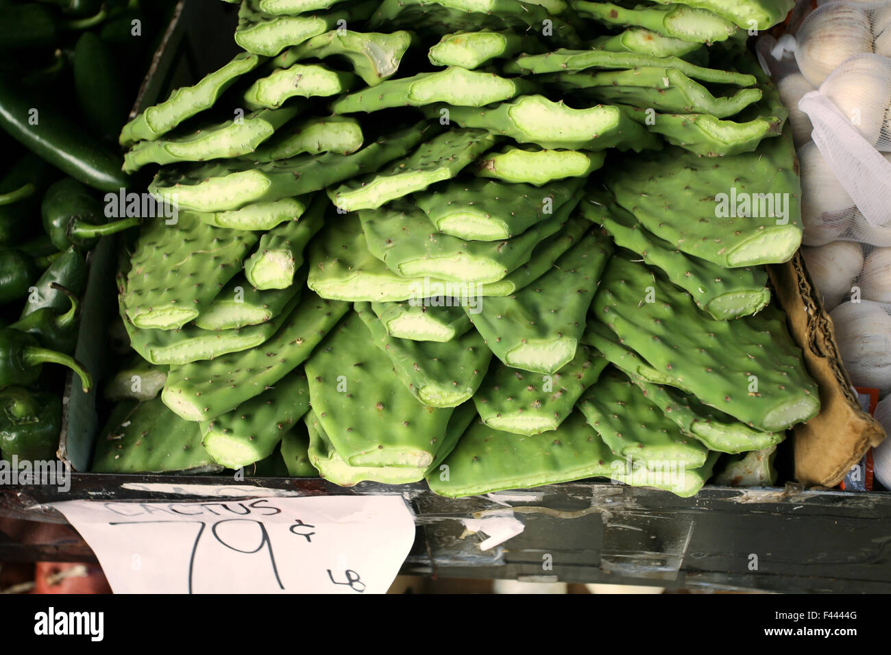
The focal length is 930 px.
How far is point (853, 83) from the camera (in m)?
0.57
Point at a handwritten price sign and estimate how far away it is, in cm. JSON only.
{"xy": [249, 544], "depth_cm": 58.5}
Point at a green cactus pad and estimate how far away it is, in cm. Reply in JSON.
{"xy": [277, 175], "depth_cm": 50.8}
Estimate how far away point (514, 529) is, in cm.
57.1
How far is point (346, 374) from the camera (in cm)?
53.4
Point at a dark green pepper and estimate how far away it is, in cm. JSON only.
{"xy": [99, 86], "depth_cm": 68.5}
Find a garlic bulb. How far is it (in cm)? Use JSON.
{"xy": [822, 199], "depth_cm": 57.1}
